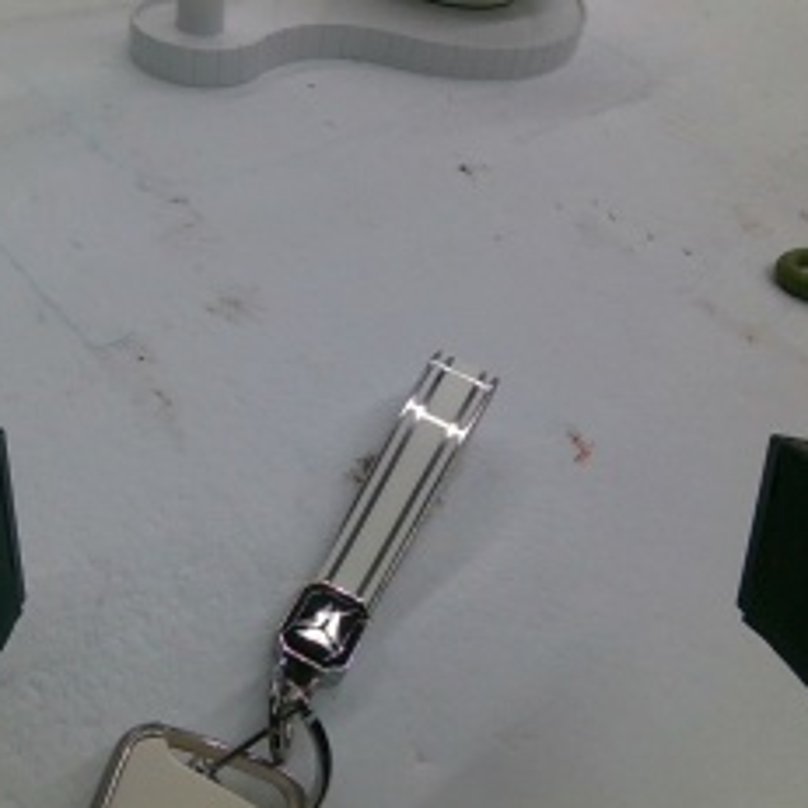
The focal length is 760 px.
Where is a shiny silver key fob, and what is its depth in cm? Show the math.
Location: (162, 802)
Edge pixels: (103, 781), (295, 781)
Size in pixels = 295 − 103 = 192 px
Real size ≈ 3.4 cm
Distance = focal length × real size / size in pixels = 760 × 3.4 / 192 = 13.5 cm
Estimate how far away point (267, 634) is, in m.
0.165
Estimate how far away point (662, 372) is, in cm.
23.8
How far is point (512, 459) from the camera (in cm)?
20.6
